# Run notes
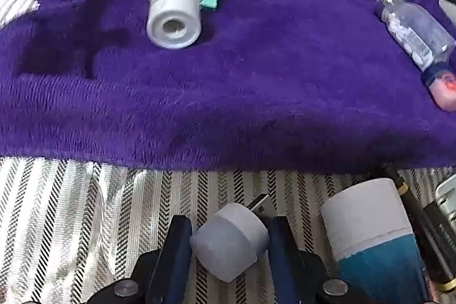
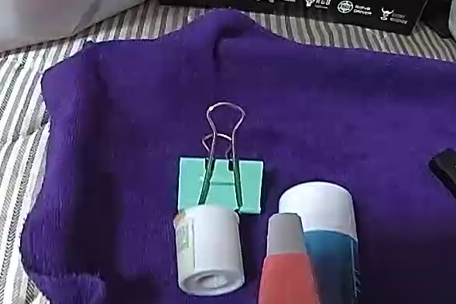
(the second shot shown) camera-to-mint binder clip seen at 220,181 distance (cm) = 22.8
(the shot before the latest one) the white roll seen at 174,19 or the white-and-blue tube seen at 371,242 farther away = white roll
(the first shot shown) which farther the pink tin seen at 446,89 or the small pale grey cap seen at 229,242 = pink tin
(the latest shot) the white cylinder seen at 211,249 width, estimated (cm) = 2.8
